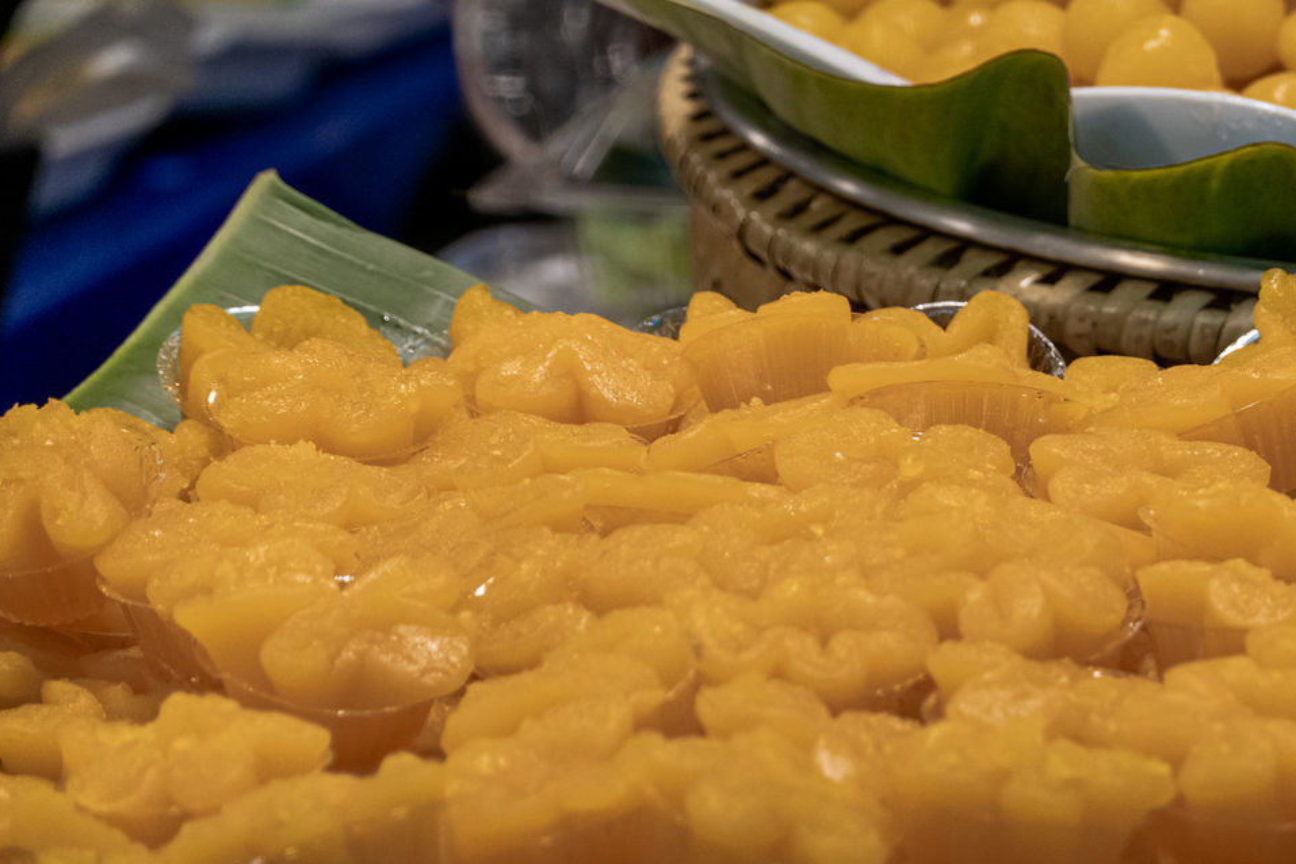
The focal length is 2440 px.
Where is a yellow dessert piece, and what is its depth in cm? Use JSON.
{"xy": [320, 860], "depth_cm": 34.4}
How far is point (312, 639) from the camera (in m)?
0.367
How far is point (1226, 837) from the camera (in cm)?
35.0
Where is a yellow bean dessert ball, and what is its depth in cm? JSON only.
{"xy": [1161, 56], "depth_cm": 57.5}
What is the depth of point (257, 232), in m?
0.540
